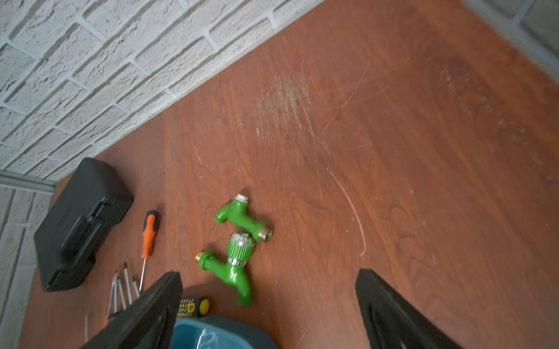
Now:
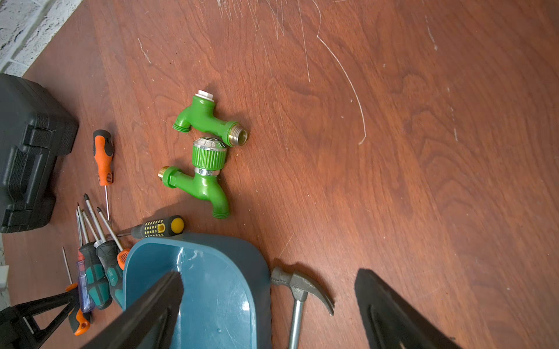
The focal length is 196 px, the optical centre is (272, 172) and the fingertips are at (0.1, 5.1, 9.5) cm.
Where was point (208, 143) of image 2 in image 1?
[241, 239]
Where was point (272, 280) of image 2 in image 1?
out of view
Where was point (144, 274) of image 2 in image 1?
out of view
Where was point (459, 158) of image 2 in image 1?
[440, 280]
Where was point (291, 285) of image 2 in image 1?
out of view
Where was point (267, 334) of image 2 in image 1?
out of view
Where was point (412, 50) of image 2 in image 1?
[395, 190]
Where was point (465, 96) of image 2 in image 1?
[437, 230]
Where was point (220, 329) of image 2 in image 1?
out of view
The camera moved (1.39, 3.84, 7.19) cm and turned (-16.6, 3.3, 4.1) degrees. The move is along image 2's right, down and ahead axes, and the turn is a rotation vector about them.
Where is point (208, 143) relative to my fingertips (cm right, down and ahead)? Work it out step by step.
Match in image 1: (241, 239)
Lens distortion: small, but non-square pixels can throw off triangulation
Depth by eye ≈ 21.2 cm
Right of the camera ≈ -7.0 cm
Down from the camera ≈ -3.0 cm
Offset = (right, down, depth) − fingertips = (-7.0, -3.0, 21.2) − (0.1, 5.1, 9.5) = (-7.1, -8.1, 11.7) cm
Is that point where the fingertips would close? no
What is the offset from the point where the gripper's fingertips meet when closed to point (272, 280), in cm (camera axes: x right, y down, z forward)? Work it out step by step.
Match in image 1: out of view, so can't triangulate
Depth by eye ≈ 20.2 cm
Right of the camera ≈ -0.1 cm
Down from the camera ≈ 10.4 cm
Offset = (right, down, depth) − fingertips = (-0.1, 10.4, 20.2) − (0.1, 5.1, 9.5) = (-0.2, 5.3, 10.7) cm
Is that point where the fingertips would close? no
